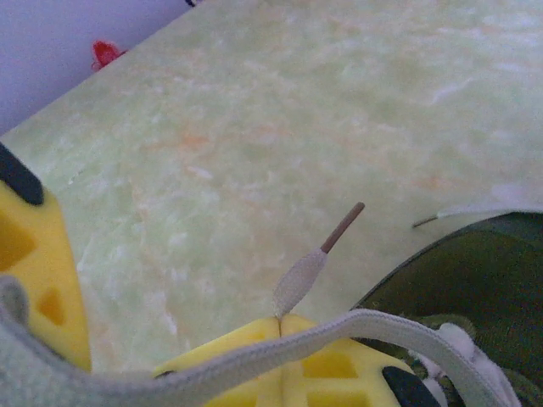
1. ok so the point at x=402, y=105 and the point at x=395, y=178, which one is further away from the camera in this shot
point at x=402, y=105
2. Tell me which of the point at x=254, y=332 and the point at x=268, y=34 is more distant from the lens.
point at x=268, y=34
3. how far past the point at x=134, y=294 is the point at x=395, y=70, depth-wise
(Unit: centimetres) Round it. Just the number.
5
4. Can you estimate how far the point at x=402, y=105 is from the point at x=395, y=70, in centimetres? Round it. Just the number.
4
